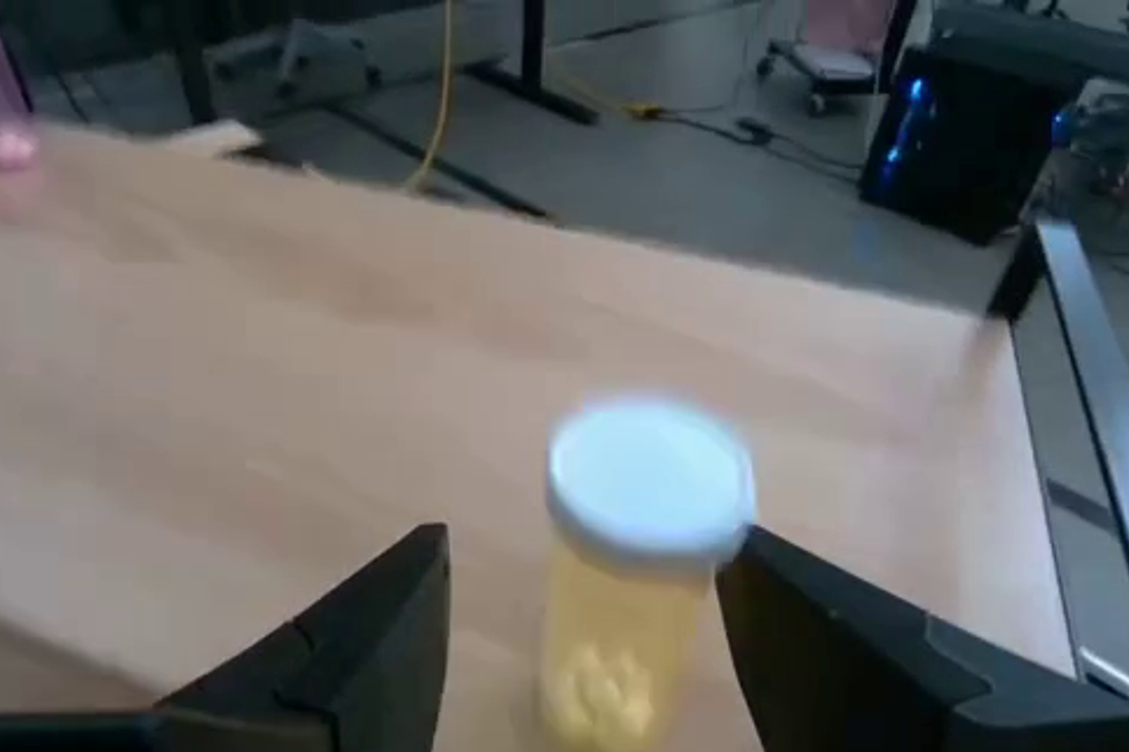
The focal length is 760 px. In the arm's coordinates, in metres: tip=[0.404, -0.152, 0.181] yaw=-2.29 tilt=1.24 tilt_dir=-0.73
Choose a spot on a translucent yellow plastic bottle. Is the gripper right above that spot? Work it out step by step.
Translucent yellow plastic bottle: at (638, 584)
Spot straight below the gripper: (597, 550)
Offset right in the picture ≈ 0.004 m
Offset up in the picture ≈ -0.012 m
Picture right, in the arm's axes = (cos(yaw), sin(yaw)) = (cos(-2.29), sin(-2.29)) = (-0.659, -0.752)
Picture up, in the arm's axes = (-sin(yaw), cos(yaw)) = (0.752, -0.659)
Move = offset right × picture right + offset up × picture up = 0.004 × (-0.659, -0.752) + (-0.012) × (0.752, -0.659) = (-0.012, 0.005) m
Goal = tip + move = (0.404, -0.152) + (-0.012, 0.005) = (0.392, -0.147) m
Length of the move = √((-0.012)² + 0.005²) = 0.013 m
Lined up (within 0.02 m)? 0.013 < 0.02, so yes
